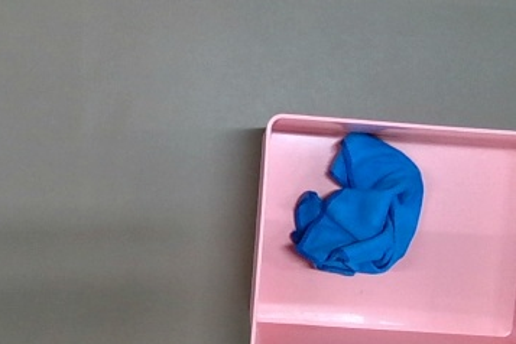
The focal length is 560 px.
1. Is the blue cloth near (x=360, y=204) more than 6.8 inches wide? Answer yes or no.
No.
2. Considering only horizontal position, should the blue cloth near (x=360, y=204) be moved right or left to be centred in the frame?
Left.
